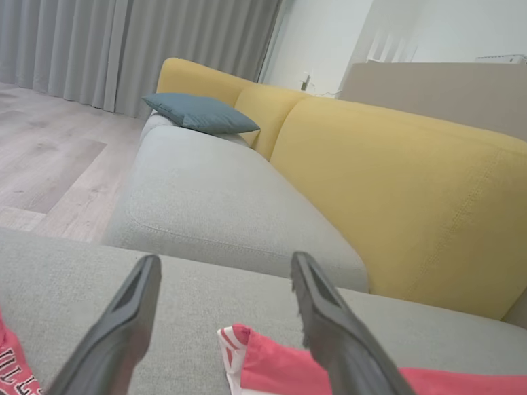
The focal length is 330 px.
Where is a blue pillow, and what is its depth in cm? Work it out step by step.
Location: (200, 114)
Opposite edges: (142, 98), (259, 128)
Size in pixels = √((259 − 142)² + (128 − 98)²) = 121 px
Real size ≈ 64.9 cm
Distance from the camera = focal length × real size ÷ size in pixels = 330 × 64.9 ÷ 121 = 177.0 cm
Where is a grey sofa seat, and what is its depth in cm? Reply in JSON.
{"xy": [52, 277], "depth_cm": 33.8}
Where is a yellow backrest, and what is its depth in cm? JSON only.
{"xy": [445, 197], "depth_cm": 63.9}
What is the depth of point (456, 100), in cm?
104.1
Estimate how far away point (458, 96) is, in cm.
103.6
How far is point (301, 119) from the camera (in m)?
1.41
